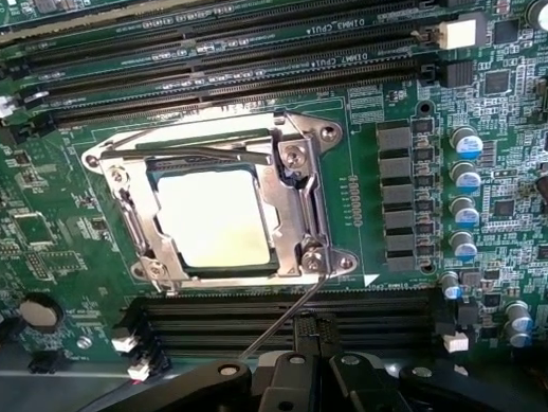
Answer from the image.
How far into the scene is the thin rod at 284,320, counting from the camera? A rough figure will do. 185 mm.
How far into the scene is the motherboard at 39,230, counting from the camera? A rough figure will do. 192 mm.
How far into the scene is the cpu at 213,221, counting from the camera? A rough figure will do. 163 mm.
How far into the scene is the socket at 311,190, counting from the camera? A rough figure will do. 152 mm.
How far into the scene is point 91,17, counting from the camera? A rough figure will do. 132 mm.
How far into the scene is point 491,402, counting from the camera? A rough figure will do. 84 mm.
Give me the range from the camera to point 479,218. A rough figure will do. 152 mm.
Which is further into the scene, point 149,206 or point 10,100? Point 149,206.
